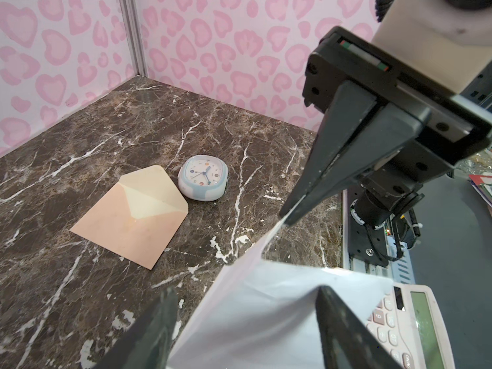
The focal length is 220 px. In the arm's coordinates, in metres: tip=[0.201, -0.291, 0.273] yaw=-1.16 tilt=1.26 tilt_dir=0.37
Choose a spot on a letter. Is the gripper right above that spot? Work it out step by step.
Letter: at (273, 309)
Going straight down, the gripper lands at: (243, 300)
Gap right in the image ≈ 0.014 m
Gap up in the image ≈ -0.002 m
Image right, in the arm's axes = (cos(yaw), sin(yaw)) = (cos(-1.16), sin(-1.16)) = (0.399, -0.917)
Image up, in the arm's axes = (-sin(yaw), cos(yaw)) = (0.917, 0.399)
Move = gap right × image right + gap up × image up = 0.014 × (0.399, -0.917) + (-0.002) × (0.917, 0.399) = (0.004, -0.014) m
New position = tip + move = (0.201, -0.291) + (0.004, -0.014) = (0.205, -0.305) m
Distance to move = √(0.004² + (-0.014)²) = 0.015 m
Lined up (within 0.02 m)? 0.015 < 0.02, so yes
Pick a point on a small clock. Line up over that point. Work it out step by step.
Small clock: at (203, 178)
Going straight down, the gripper lands at: (243, 300)
Gap right in the image ≈ -0.051 m
Gap up in the image ≈ 0.279 m
Image right, in the arm's axes = (cos(yaw), sin(yaw)) = (cos(-1.16), sin(-1.16)) = (0.399, -0.917)
Image up, in the arm's axes = (-sin(yaw), cos(yaw)) = (0.917, 0.399)
Move = gap right × image right + gap up × image up = -0.051 × (0.399, -0.917) + 0.279 × (0.917, 0.399) = (0.235, 0.158) m
New position = tip + move = (0.201, -0.291) + (0.235, 0.158) = (0.436, -0.133) m
Distance to move = √(0.235² + 0.158²) = 0.283 m
Lined up to begin with (within 0.02 m)? 0.283 ≥ 0.02, so no
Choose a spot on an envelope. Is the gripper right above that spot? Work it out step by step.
Envelope: at (130, 220)
Going straight down, the gripper lands at: (243, 300)
Gap right in the image ≈ -0.172 m
Gap up in the image ≈ 0.196 m
Image right, in the arm's axes = (cos(yaw), sin(yaw)) = (cos(-1.16), sin(-1.16)) = (0.399, -0.917)
Image up, in the arm's axes = (-sin(yaw), cos(yaw)) = (0.917, 0.399)
Move = gap right × image right + gap up × image up = -0.172 × (0.399, -0.917) + 0.196 × (0.917, 0.399) = (0.111, 0.236) m
New position = tip + move = (0.201, -0.291) + (0.111, 0.236) = (0.312, -0.055) m
Distance to move = √(0.111² + 0.236²) = 0.261 m
Lined up (within 0.02 m)? 0.261 ≥ 0.02, so no
